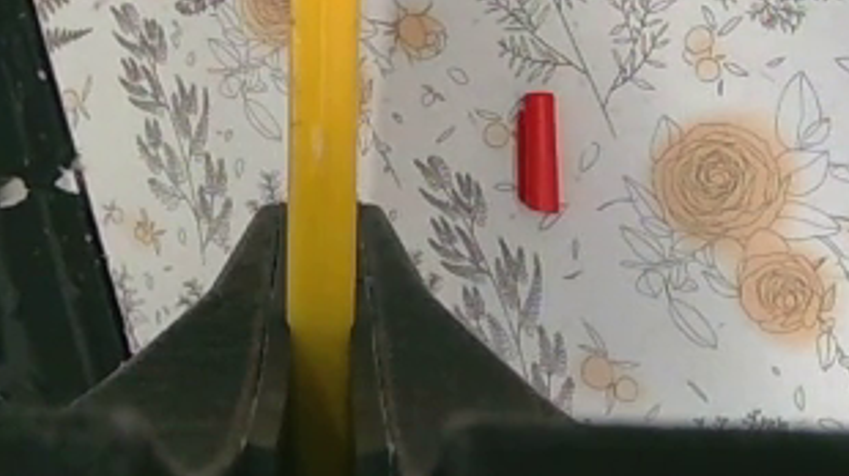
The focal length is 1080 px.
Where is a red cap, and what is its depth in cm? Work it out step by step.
Pixel: (538, 119)
Edge pixels: (539, 94), (539, 209)
Apparent size = 209 - 94 = 115 px
Actual size ~ 4.0 cm
Distance from the camera = focal length * actual size / apparent size = 1080 * 4.0 / 115 = 37.6 cm
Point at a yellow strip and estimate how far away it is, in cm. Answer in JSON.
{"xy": [319, 195], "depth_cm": 10.0}
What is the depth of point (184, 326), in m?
0.099
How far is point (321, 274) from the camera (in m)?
0.103
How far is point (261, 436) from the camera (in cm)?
7.3
